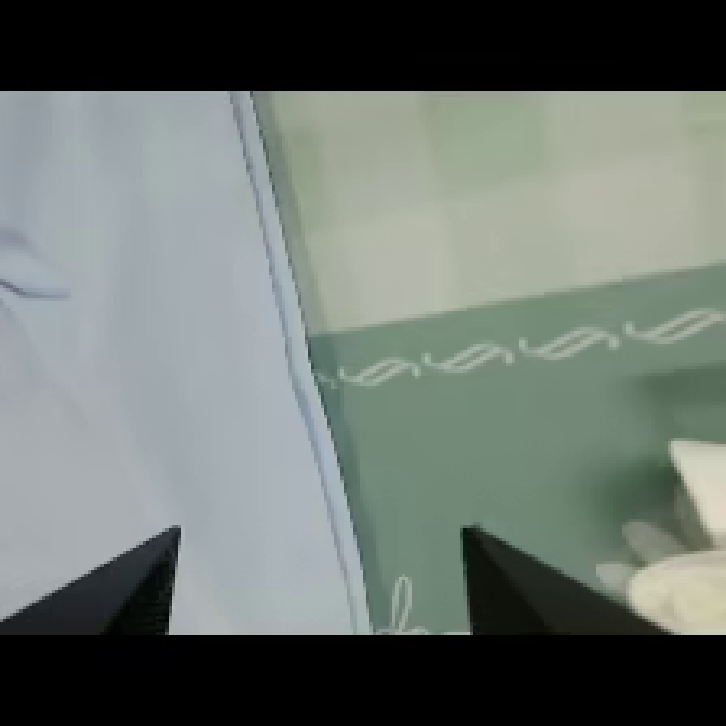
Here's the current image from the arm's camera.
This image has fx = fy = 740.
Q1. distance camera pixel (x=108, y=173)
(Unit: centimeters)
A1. 33.8 centimeters

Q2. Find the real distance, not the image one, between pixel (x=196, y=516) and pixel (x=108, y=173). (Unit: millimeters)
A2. 169 millimeters

